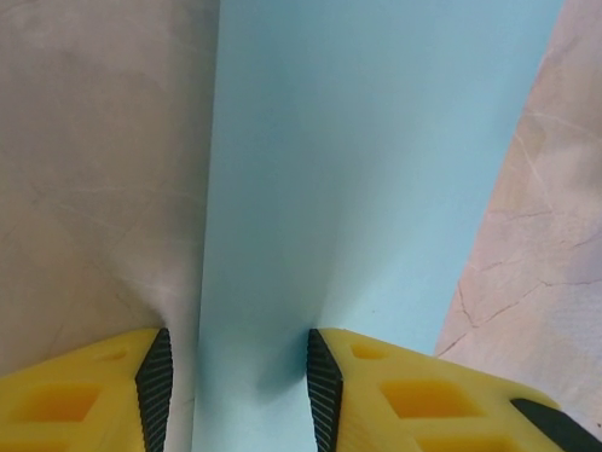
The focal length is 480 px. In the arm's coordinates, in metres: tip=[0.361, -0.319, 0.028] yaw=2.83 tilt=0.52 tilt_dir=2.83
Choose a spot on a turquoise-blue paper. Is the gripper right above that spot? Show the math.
Turquoise-blue paper: at (391, 6)
Spot straight below the gripper: (226, 334)
Offset right in the picture ≈ 0.033 m
Offset up in the picture ≈ 0.062 m
Picture right, in the arm's axes = (cos(yaw), sin(yaw)) = (cos(2.83), sin(2.83)) = (-0.952, 0.307)
Picture up, in the arm's axes = (-sin(yaw), cos(yaw)) = (-0.307, -0.952)
Move = offset right × picture right + offset up × picture up = 0.033 × (-0.952, 0.307) + 0.062 × (-0.307, -0.952) = (-0.050, -0.049) m
New position = tip + move = (0.361, -0.319) + (-0.050, -0.049) = (0.311, -0.368) m
Length of the move = √((-0.050)² + (-0.049)²) = 0.070 m
Lined up (within 0.02 m)? 0.070 ≥ 0.02, so no
